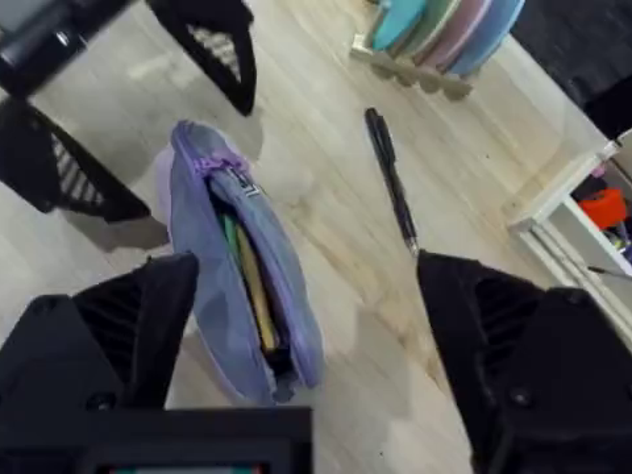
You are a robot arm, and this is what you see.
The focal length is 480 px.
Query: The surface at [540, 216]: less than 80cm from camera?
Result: Yes
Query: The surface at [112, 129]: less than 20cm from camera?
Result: No
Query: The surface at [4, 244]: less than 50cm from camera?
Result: Yes
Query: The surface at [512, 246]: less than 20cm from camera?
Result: No
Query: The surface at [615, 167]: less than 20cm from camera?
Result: No
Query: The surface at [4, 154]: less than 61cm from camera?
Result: Yes
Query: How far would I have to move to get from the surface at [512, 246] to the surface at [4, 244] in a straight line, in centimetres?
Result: 43.7cm
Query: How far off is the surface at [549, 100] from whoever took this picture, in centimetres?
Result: 50.1cm
